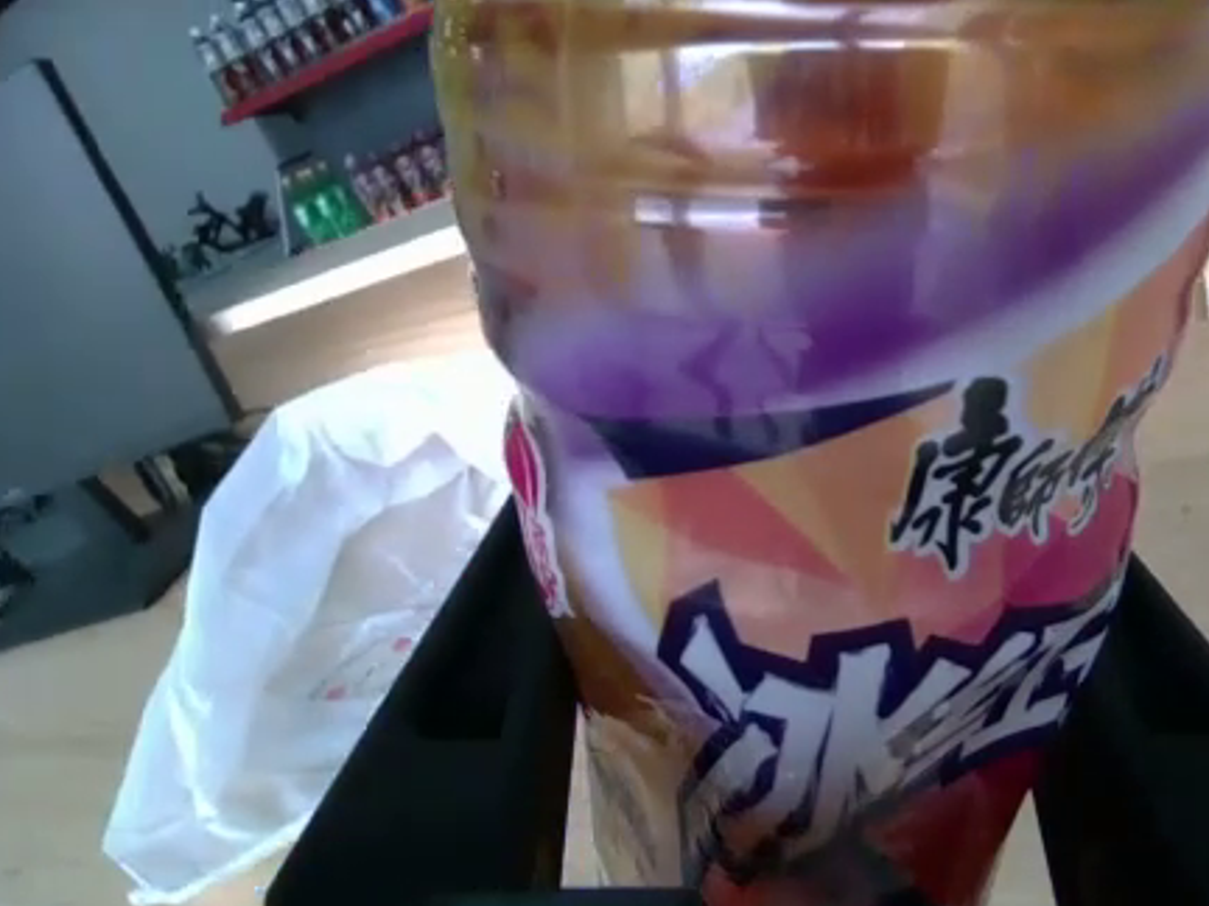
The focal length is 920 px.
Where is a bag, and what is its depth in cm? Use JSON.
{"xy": [362, 493], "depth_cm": 63.4}
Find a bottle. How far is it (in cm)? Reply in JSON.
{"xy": [832, 311], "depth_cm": 5.9}
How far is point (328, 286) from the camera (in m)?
0.673
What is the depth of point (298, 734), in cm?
50.2
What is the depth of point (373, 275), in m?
0.649
